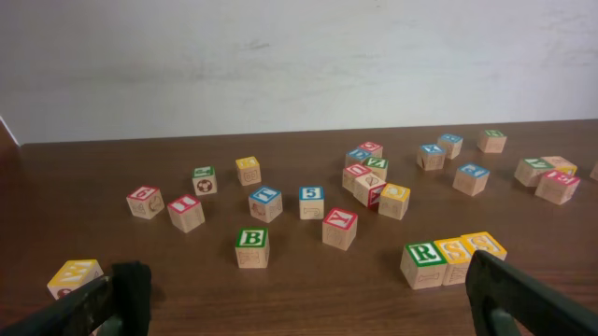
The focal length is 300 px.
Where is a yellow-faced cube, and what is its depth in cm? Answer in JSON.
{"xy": [79, 271], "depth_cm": 28.2}
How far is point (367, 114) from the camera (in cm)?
61.6
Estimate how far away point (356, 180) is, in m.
0.403
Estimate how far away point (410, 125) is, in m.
0.631
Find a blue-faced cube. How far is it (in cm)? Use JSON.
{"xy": [264, 199], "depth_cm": 37.3}
